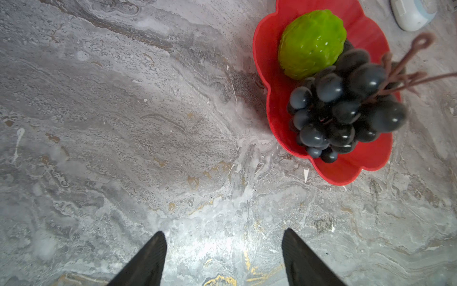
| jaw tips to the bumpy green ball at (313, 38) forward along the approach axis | 14.3 cm |
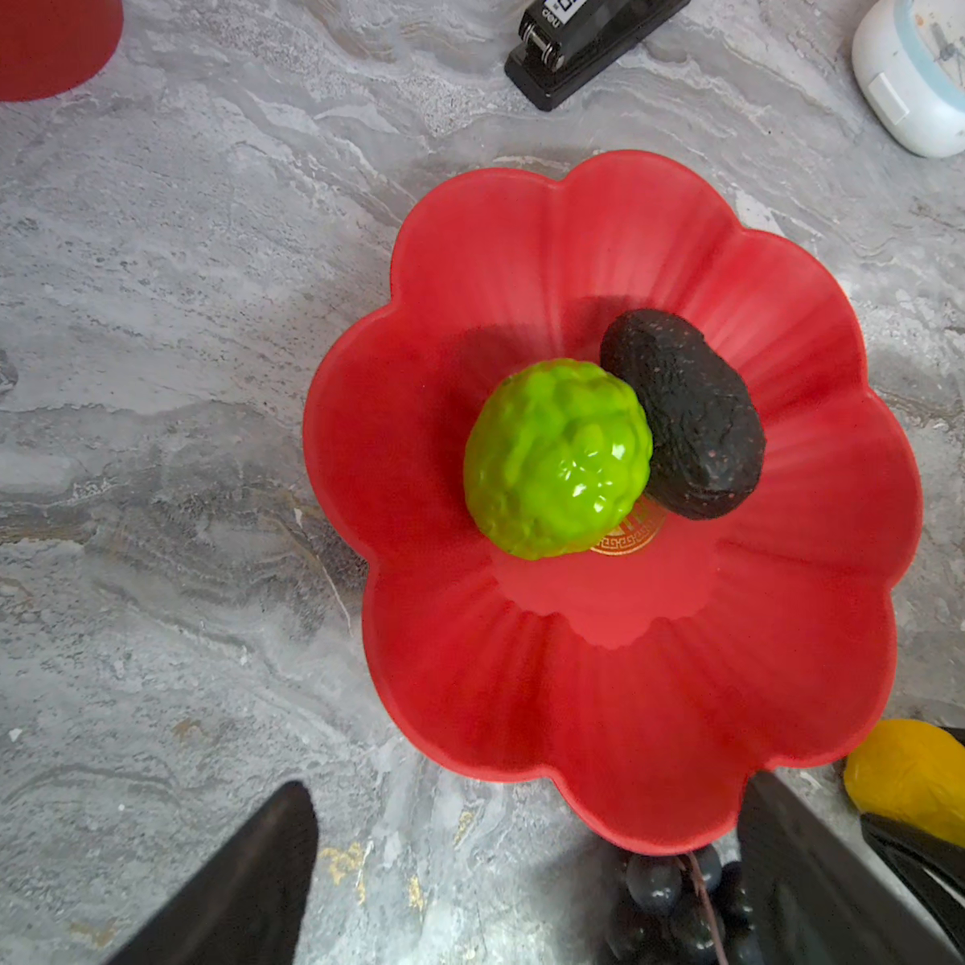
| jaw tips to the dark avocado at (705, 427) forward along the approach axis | 13.3 cm |
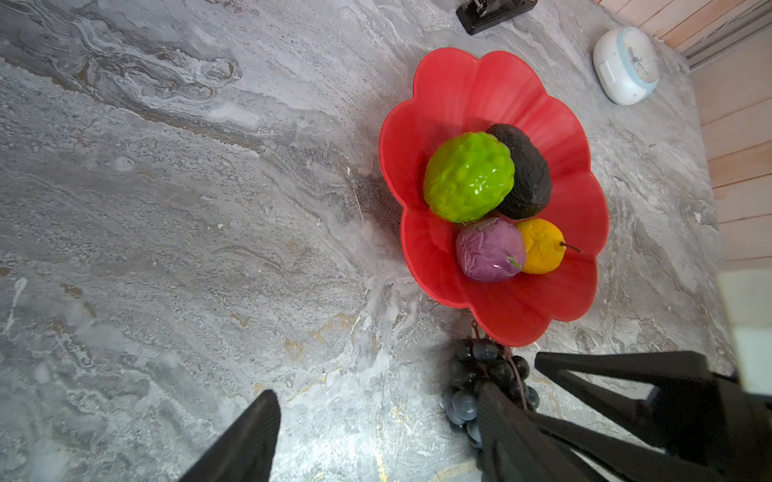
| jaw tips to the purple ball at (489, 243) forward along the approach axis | 13.6 cm |
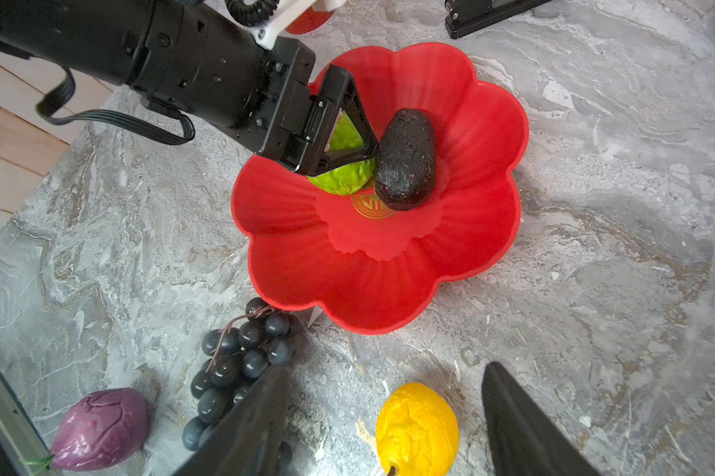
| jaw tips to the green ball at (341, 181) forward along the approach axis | 17.6 cm |
